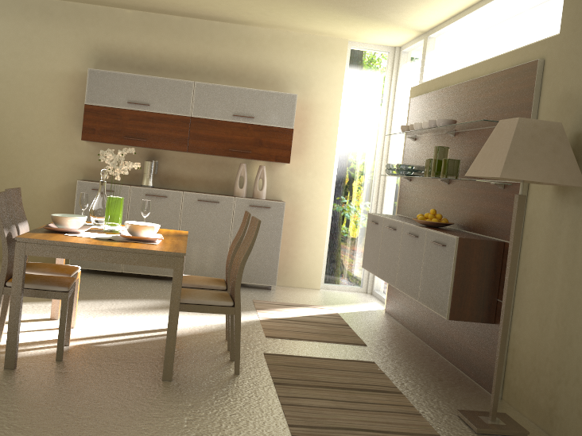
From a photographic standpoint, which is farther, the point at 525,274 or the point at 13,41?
the point at 13,41

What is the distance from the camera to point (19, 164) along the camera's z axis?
7888 millimetres

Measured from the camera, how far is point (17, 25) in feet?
25.5

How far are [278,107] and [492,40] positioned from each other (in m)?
2.78

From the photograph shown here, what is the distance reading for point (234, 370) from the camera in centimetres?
459

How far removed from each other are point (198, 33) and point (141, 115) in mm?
1203

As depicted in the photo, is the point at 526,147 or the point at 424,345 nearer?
the point at 526,147

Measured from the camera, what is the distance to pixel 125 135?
25.2 feet

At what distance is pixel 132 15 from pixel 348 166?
306 centimetres

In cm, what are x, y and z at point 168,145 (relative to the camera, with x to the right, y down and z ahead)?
(-136, -80, 776)

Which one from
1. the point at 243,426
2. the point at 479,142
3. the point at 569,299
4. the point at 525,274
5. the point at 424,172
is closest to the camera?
the point at 243,426

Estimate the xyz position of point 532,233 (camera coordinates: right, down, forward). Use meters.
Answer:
(1.54, 0.10, 4.55)

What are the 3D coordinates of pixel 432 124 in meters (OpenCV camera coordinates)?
(1.18, -0.79, 5.92)

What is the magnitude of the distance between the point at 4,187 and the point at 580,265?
247 inches

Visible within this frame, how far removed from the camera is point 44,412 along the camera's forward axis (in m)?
3.55

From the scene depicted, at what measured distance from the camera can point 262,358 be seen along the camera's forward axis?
5.06 meters

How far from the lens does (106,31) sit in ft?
26.0

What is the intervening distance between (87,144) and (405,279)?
4144 mm

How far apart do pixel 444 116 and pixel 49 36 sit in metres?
4.50

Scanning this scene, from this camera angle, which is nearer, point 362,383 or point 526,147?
point 526,147

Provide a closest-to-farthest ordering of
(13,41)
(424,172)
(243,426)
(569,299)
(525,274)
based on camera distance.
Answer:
1. (243,426)
2. (569,299)
3. (525,274)
4. (424,172)
5. (13,41)

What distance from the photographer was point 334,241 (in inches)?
337

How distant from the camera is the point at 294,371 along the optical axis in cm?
482
